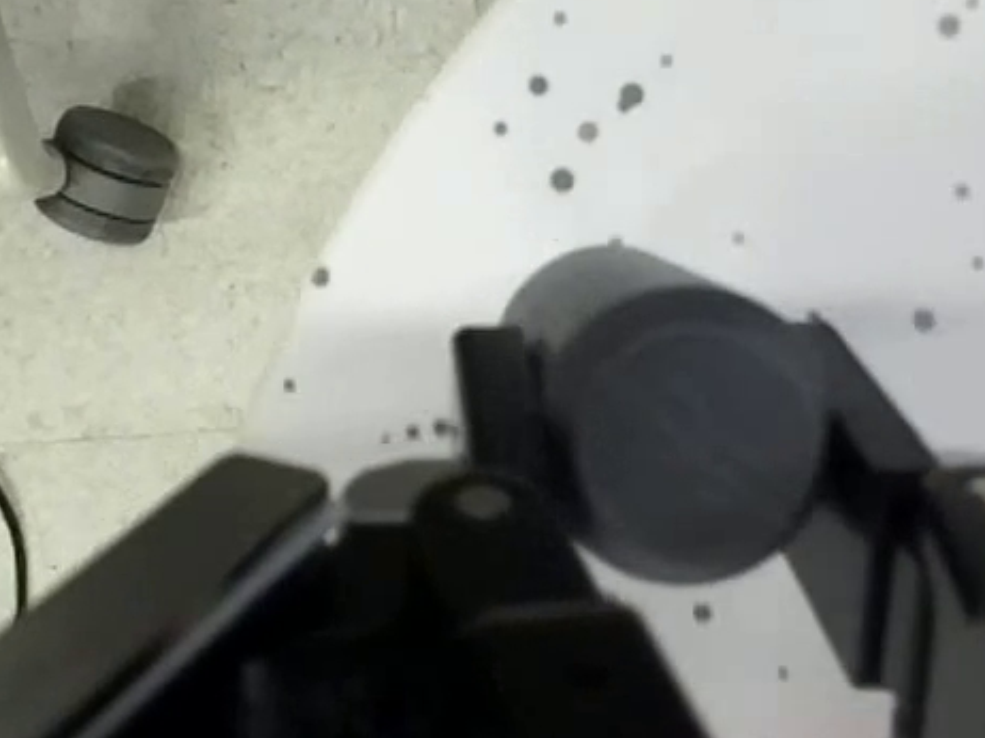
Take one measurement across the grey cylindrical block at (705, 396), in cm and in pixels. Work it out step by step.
Real size ≈ 2.5 cm
Edge pixels: (562, 441), (818, 362)
Apparent size = √((818 - 562)² + (441 - 362)²) = 268 px
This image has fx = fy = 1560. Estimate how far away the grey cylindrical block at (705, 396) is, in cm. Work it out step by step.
Distance from the camera = focal length · real size / apparent size = 1560 · 2.5 / 268 = 14.6 cm
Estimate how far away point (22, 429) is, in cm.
87.3
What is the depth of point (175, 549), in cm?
11.7
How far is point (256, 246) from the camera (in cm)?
82.4
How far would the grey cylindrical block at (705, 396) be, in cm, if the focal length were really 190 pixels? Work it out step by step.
Distance from the camera = focal length · real size / apparent size = 190 · 2.5 / 268 = 1.8 cm
